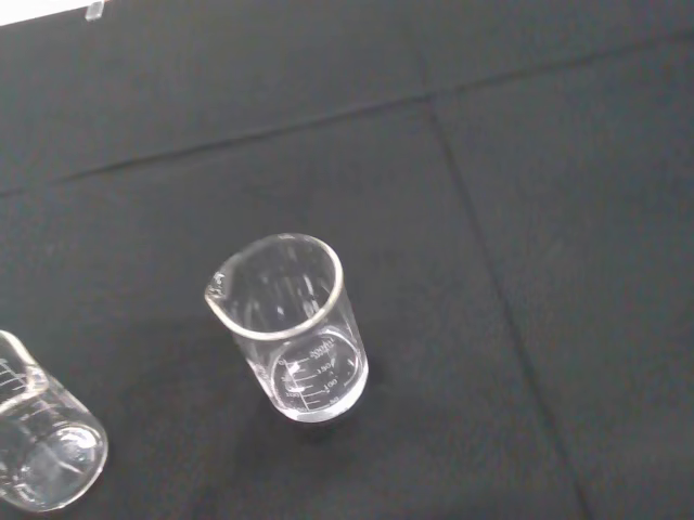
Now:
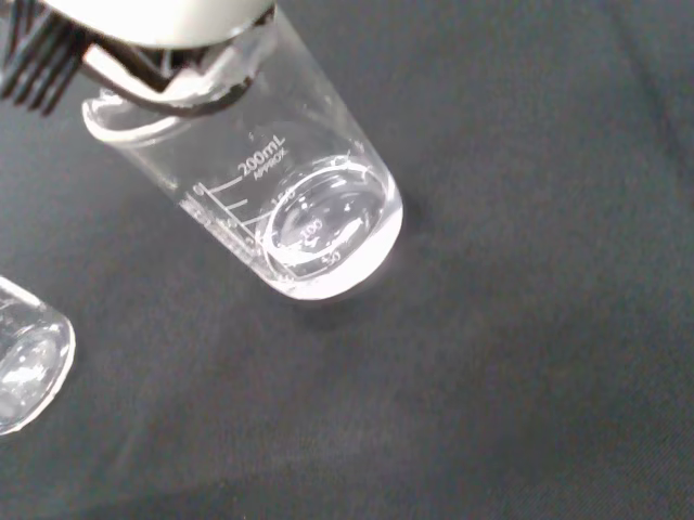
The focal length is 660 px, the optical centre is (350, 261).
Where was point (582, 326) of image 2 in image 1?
[478, 452]
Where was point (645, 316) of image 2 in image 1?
[510, 449]
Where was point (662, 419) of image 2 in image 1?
[519, 505]
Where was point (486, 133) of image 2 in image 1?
[416, 323]
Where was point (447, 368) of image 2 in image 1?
[403, 473]
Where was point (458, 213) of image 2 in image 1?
[402, 374]
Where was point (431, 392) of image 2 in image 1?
[394, 487]
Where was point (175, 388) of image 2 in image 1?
[205, 478]
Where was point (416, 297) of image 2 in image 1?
[380, 426]
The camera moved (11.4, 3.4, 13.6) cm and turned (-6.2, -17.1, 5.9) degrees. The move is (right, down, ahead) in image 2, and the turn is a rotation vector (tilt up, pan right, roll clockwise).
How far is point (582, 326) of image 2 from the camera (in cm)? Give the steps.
In image 1: (478, 452)
Lens distortion: small
With the camera's turn undone = (478, 452) rotated by (6.2, 17.1, -5.9) degrees = (713, 368)
Parallax in x = 713 − 582 = 131 px
Pixels from centre = 713 − 350 = 363 px
Depth = (focal length × move right − pixels from centre × move ahead) ÷ parallax = (660 × 11.4 − 363 × 13.6) ÷ 131 = (7524 − 4936.8) ÷ 131 = 2587.2 ÷ 131 = 19.7 cm
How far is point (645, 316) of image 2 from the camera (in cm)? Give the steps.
In image 1: (510, 449)
Lens distortion: small
With the camera's turn undone = (510, 449) rotated by (6.2, 17.1, -5.9) degrees = (753, 363)
Parallax in x = 753 − 645 = 108 px
Pixels from centre = 753 − 350 = 403 px
Depth = (focal length × move right − pixels from centre × move ahead) ÷ parallax = (660 × 11.4 − 403 × 13.6) ÷ 108 = (7524 − 5480.8) ÷ 108 = 2043.2 ÷ 108 = 18.9 cm
